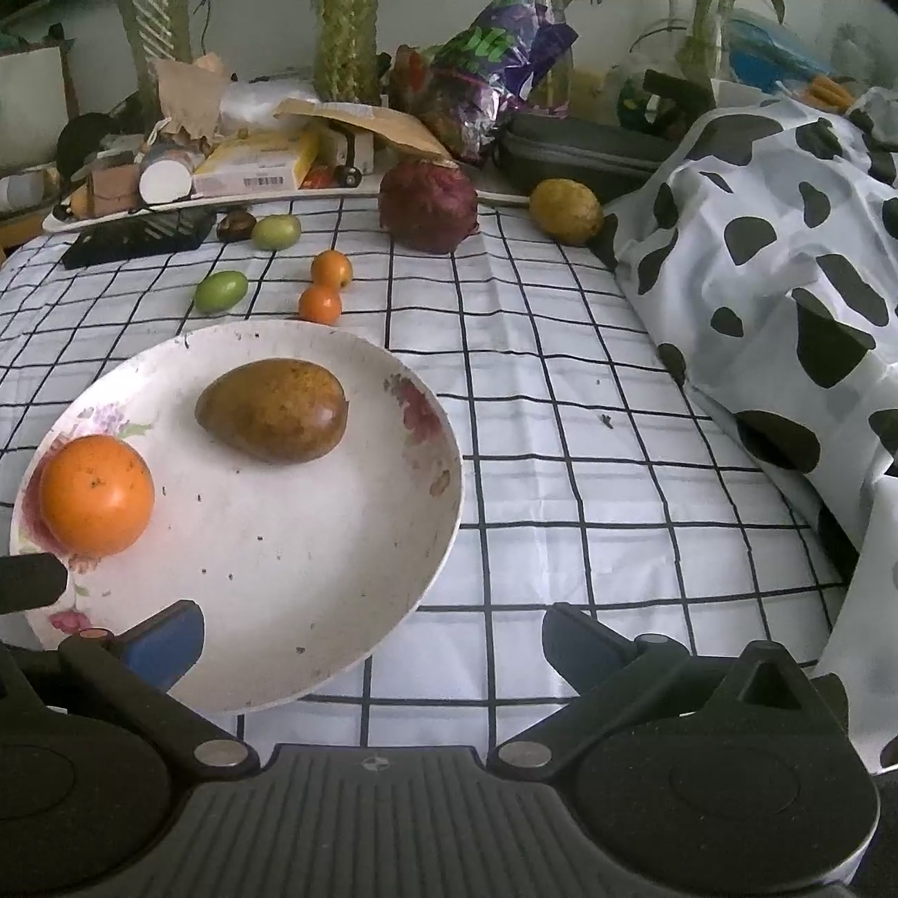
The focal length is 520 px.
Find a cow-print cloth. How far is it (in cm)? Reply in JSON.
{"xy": [796, 277], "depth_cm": 24.6}
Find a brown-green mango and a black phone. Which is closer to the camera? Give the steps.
Brown-green mango: at (273, 409), depth ≈ 21.6 cm
Black phone: at (140, 237), depth ≈ 39.5 cm
Depths: 21.6 < 39.5
Closer: brown-green mango
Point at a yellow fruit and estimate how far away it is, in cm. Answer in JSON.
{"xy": [566, 209], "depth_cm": 35.4}
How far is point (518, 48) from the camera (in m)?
0.36
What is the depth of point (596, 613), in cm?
19.8
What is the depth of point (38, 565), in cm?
13.9
